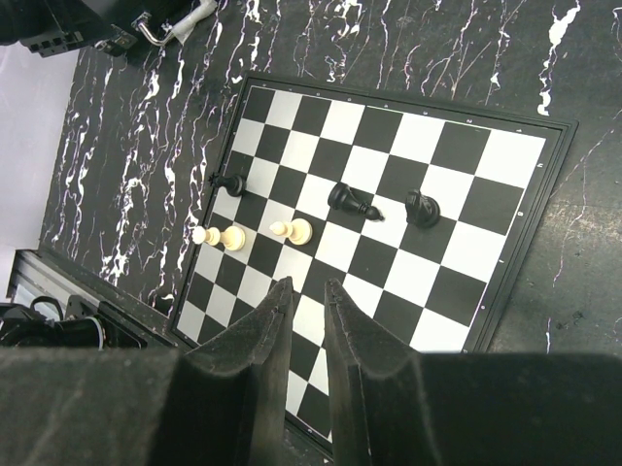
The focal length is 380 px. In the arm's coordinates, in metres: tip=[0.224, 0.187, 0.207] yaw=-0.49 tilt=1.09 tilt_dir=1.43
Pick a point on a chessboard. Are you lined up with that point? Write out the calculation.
Chessboard: at (434, 283)
Going straight down, the gripper lands at: (429, 285)
Error right in the picture ≈ 0.004 m
Error up in the picture ≈ 0.001 m
Picture right, in the arm's axes = (cos(yaw), sin(yaw)) = (cos(-0.49), sin(-0.49)) = (0.882, -0.471)
Picture up, in the arm's axes = (-sin(yaw), cos(yaw)) = (0.471, 0.882)
Move = error right × picture right + error up × picture up = 0.004 × (0.882, -0.471) + 0.001 × (0.471, 0.882) = (0.004, -0.001) m
Goal = tip + move = (0.224, 0.187) + (0.004, -0.001) = (0.228, 0.186) m
Distance to move = √(0.004² + (-0.001)²) = 0.004 m
Lined up (within 0.02 m)? 0.004 < 0.02, so yes
